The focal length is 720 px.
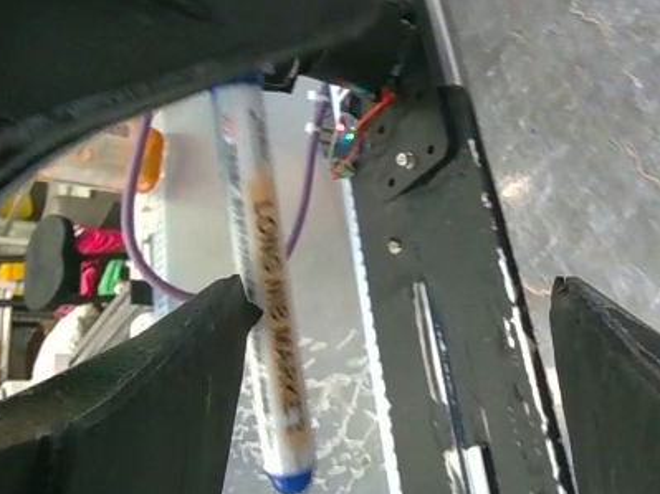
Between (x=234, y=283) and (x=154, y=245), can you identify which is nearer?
(x=234, y=283)

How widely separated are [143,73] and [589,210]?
241 millimetres

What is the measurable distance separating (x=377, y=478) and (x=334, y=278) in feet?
0.451

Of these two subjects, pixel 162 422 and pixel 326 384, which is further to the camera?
pixel 326 384

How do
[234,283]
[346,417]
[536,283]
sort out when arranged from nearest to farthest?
[234,283] < [536,283] < [346,417]

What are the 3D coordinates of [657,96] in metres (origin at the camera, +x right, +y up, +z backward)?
(0.144, 0.066, -0.297)

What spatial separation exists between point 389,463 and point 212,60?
330mm

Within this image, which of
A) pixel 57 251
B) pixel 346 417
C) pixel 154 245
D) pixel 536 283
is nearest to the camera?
pixel 536 283

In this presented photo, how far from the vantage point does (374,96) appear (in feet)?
1.521

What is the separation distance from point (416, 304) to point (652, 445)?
1.093ft

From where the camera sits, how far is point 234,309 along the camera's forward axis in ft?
0.439

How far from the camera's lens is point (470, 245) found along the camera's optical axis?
0.388 meters

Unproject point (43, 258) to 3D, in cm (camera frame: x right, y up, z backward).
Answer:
(-90.7, -3.4, -240.0)

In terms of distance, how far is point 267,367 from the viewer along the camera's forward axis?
14.9 centimetres

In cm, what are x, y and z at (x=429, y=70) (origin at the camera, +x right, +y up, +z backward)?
(6.1, 10.7, -42.6)

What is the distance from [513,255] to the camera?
0.361m

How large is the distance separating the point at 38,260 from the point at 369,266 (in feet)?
7.156

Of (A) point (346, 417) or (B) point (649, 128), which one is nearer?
(B) point (649, 128)

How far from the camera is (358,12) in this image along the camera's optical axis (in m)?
0.146

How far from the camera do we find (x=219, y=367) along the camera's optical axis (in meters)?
0.124

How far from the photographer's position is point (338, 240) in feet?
1.646

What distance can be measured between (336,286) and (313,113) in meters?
0.144

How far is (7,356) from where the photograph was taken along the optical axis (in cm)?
356.8
